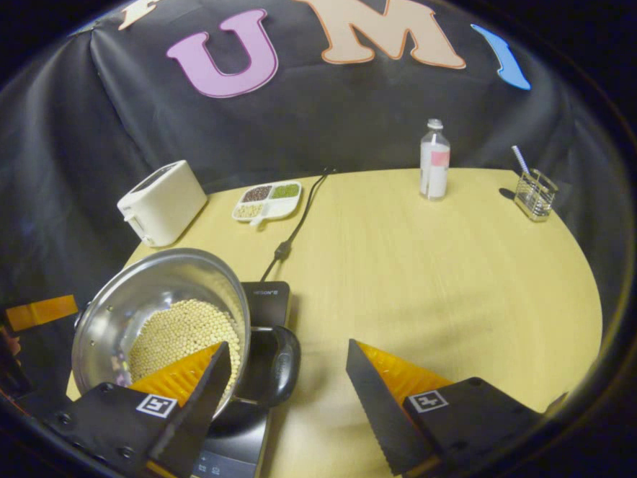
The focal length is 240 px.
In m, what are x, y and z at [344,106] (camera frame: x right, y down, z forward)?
(0.076, -0.376, 0.493)

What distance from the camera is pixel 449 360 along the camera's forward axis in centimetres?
21.6

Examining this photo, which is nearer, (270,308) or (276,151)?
(270,308)

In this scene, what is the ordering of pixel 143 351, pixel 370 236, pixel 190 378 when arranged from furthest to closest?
pixel 370 236
pixel 143 351
pixel 190 378

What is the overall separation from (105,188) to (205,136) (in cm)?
35.6

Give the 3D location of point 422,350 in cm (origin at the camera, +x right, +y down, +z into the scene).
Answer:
(13.6, 15.3, 23.8)

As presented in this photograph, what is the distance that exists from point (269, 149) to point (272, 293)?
0.489m

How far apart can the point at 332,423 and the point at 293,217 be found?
0.431m

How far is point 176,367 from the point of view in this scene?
90 mm

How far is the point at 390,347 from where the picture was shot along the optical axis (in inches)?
9.87

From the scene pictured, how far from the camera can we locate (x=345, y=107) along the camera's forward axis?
494 millimetres

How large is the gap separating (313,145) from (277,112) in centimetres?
14.4

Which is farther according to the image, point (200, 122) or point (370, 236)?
point (200, 122)

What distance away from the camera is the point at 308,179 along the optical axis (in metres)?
0.635

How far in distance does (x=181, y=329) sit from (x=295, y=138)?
0.569 meters

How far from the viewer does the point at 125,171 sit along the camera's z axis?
0.508m

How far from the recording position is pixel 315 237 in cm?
43.5

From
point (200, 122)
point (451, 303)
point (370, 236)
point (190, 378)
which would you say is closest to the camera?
point (190, 378)

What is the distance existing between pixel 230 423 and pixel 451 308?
0.315 meters

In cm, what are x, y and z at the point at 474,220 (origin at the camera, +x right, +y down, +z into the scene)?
(32.4, -4.8, 40.0)

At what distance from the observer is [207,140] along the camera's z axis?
56.7cm

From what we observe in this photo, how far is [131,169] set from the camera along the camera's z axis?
524 millimetres

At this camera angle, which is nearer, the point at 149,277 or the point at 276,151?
the point at 149,277
